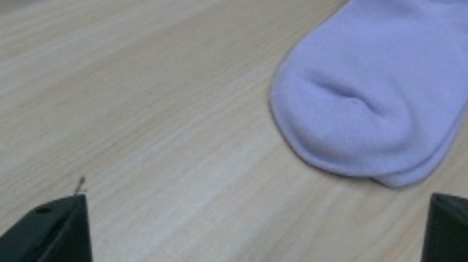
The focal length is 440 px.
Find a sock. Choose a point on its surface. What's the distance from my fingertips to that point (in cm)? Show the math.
Where the fingertips would meet: at (261, 215), depth ≈ 11.4 cm
Sock: at (399, 71), depth ≈ 21.3 cm
Forward = object depth − fingertip depth = 21.3 − 11.4 = 9.9 cm
Right of the fingertips ≈ 7.7 cm
Down from the fingertips ≈ -6.4 cm
Total distance = √(forward² + right² + down²) = √(9.9² + 7.7² + (-6.4)²) = 14.1 cm
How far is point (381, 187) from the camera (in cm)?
17.7
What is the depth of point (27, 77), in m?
0.171
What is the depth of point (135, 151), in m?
0.162
